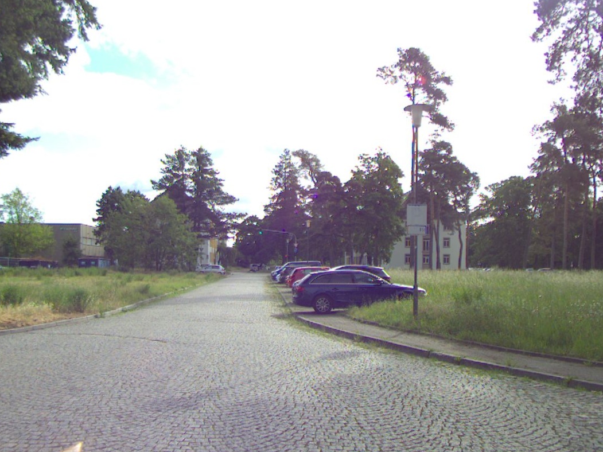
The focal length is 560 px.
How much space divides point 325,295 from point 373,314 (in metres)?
4.11

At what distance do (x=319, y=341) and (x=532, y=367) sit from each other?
13.0 feet

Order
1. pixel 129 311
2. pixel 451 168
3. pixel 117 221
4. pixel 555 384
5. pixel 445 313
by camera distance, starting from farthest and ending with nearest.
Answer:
pixel 451 168, pixel 117 221, pixel 129 311, pixel 445 313, pixel 555 384

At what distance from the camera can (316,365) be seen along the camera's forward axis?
28.9 ft

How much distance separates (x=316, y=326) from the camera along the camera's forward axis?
1477cm

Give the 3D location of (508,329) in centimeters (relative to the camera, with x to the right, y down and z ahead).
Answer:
(406, 199, 1153)

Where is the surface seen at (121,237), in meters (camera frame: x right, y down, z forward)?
(-23.91, 1.54, 73.16)

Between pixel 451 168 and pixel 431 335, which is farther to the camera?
pixel 451 168

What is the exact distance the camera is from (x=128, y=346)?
9745mm

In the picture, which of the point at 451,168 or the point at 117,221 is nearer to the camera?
the point at 117,221

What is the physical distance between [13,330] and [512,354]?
1084 centimetres

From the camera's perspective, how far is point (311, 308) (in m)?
20.1

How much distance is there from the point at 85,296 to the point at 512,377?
13230 millimetres

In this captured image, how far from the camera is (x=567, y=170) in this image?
6819 cm

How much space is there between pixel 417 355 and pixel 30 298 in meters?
13.9

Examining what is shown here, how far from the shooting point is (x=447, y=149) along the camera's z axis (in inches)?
3148

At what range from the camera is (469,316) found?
12546 mm

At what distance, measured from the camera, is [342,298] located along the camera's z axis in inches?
749

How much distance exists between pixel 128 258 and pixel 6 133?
61.0m

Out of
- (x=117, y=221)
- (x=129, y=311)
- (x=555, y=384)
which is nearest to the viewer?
(x=555, y=384)

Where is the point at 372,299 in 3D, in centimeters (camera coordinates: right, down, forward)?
(210, 212, 1711)

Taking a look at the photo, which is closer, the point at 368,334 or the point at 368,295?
the point at 368,334

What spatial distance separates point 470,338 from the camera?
11.6 m
